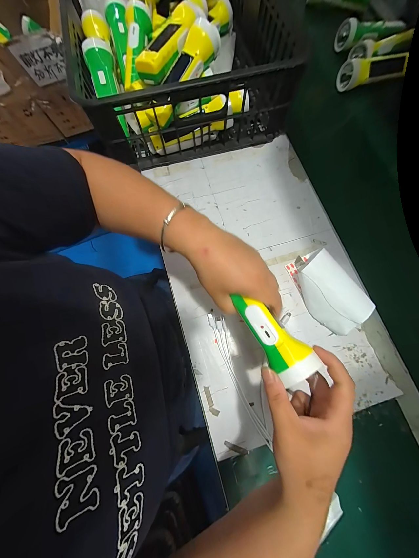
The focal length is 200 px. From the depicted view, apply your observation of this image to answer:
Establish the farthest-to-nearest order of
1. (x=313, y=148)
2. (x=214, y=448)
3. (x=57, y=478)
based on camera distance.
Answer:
(x=313, y=148)
(x=214, y=448)
(x=57, y=478)

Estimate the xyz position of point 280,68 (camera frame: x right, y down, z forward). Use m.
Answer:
(0.109, -0.322, 0.303)

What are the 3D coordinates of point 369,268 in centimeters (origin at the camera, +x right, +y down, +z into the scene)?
(54.4, -3.5, 67.1)

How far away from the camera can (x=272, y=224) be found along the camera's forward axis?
1.277 feet

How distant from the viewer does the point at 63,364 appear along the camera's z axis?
0.155 meters

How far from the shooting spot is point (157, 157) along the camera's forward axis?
0.422 metres

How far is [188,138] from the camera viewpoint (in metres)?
0.400

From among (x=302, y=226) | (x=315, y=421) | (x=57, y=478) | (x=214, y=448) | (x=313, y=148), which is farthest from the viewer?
(x=313, y=148)

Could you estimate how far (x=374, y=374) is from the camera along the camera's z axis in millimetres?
321

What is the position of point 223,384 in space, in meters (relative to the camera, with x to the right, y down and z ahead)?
(0.023, 0.171, 0.320)

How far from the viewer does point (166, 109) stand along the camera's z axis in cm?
33.8

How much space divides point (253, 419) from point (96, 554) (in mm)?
231

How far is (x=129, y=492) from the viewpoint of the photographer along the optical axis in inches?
6.16

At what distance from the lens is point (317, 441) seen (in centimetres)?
17.4

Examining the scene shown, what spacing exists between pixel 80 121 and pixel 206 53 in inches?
20.47

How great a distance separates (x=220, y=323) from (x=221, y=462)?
0.201 m

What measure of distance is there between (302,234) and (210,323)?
9.59 inches

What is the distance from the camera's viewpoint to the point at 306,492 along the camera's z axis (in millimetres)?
164

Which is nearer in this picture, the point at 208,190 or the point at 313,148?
the point at 208,190

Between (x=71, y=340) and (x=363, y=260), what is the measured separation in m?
0.846

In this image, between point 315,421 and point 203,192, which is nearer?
point 315,421

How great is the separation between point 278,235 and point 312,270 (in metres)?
0.096

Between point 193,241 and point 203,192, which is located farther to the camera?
point 203,192
